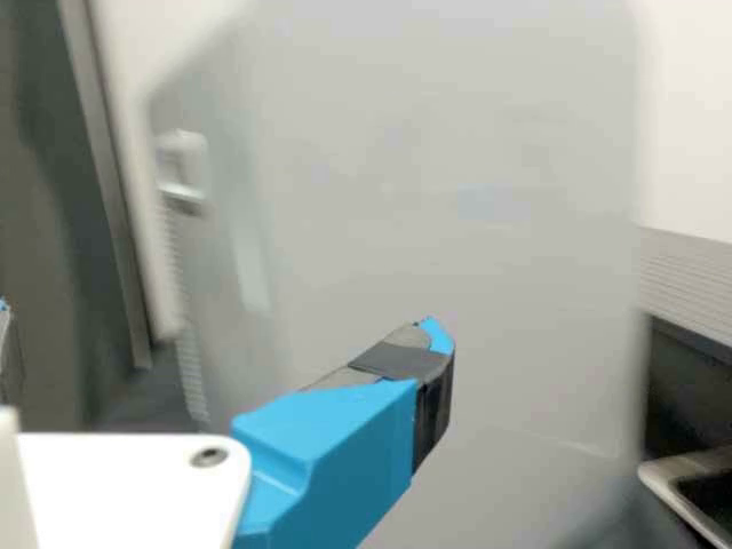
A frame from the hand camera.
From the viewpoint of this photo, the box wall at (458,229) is 10.3 inches away.
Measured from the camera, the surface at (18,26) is 33.2 inches away.
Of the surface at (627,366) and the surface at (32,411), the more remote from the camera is the surface at (32,411).
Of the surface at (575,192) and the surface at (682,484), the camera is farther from the surface at (682,484).
